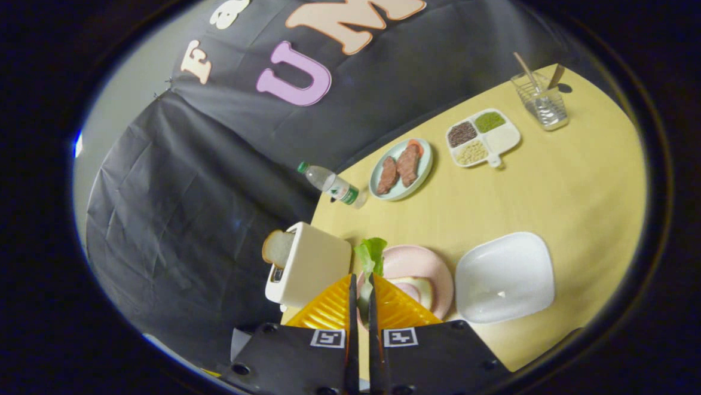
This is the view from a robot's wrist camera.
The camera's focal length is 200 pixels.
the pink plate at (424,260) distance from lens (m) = 0.307
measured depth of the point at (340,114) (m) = 0.754
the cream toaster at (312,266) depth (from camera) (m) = 0.390
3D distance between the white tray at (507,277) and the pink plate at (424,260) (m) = 0.153
